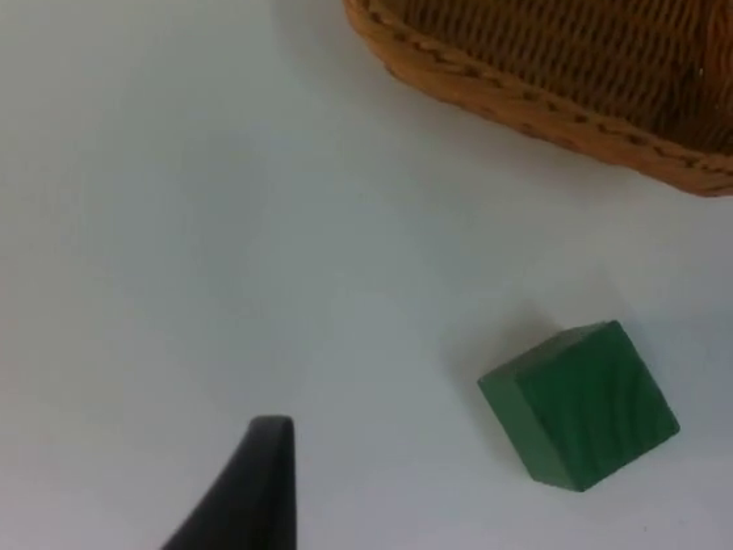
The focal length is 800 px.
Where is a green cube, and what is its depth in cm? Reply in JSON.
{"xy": [578, 407], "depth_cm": 30.3}
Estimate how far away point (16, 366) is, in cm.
33.4
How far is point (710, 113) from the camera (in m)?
0.36
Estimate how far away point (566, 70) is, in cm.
37.5
